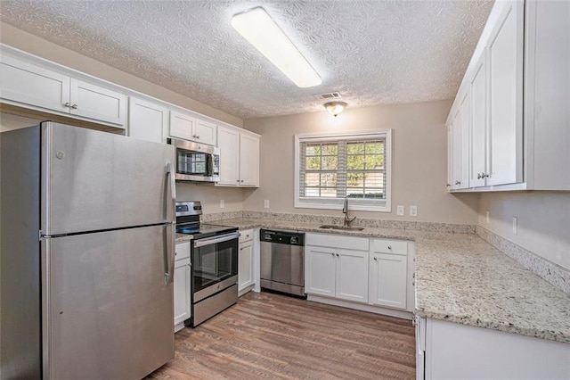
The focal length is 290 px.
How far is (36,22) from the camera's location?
1972 mm

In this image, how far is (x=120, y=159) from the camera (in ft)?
6.06

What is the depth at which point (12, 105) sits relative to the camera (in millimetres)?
1835

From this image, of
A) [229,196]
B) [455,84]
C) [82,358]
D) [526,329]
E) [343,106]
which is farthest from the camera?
[229,196]

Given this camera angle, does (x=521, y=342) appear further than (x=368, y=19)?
No

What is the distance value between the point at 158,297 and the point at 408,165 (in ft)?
9.98

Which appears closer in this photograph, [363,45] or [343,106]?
[363,45]

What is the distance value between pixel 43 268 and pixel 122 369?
85cm

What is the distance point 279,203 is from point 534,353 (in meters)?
3.43

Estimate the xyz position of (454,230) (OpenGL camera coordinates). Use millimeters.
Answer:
(1938, -463, -3348)

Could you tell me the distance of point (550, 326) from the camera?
1058 millimetres

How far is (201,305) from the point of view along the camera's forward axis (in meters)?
2.89

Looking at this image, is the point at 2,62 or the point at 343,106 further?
the point at 343,106

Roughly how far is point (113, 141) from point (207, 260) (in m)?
1.59

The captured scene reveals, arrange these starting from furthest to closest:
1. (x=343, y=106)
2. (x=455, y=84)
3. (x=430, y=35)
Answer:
(x=343, y=106), (x=455, y=84), (x=430, y=35)

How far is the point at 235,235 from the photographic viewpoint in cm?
338

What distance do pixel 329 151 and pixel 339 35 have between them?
7.09ft

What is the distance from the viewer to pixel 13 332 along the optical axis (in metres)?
1.68

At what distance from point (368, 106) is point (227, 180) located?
2.04 meters

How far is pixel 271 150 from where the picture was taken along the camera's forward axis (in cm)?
439

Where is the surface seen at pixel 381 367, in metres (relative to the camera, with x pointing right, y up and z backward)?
(0.74, -1.36, -2.24)

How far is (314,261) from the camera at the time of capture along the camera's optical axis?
3539mm

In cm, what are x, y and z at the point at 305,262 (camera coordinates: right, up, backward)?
(26, -89, -358)
